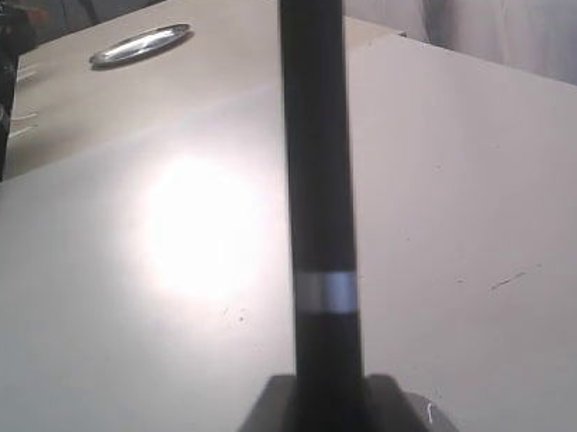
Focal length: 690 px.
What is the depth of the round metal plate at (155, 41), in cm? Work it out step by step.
Real size ≈ 23.9 cm
Edges: (92, 64), (190, 28)
Size in pixels = √((190 − 92)² + (64 − 28)²) = 104 px
Distance from the camera = focal length × real size ÷ size in pixels = 690 × 23.9 ÷ 104 = 158.6 cm
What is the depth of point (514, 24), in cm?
101.0
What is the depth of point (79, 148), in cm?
108.8
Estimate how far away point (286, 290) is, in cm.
56.1
